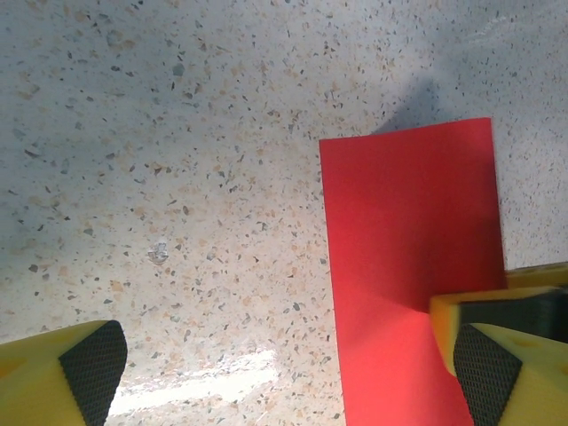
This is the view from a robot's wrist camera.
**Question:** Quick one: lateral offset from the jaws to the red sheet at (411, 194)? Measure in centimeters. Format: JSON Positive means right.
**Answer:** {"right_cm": 6.8}

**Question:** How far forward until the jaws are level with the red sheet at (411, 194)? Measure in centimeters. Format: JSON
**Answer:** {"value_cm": 11.1}

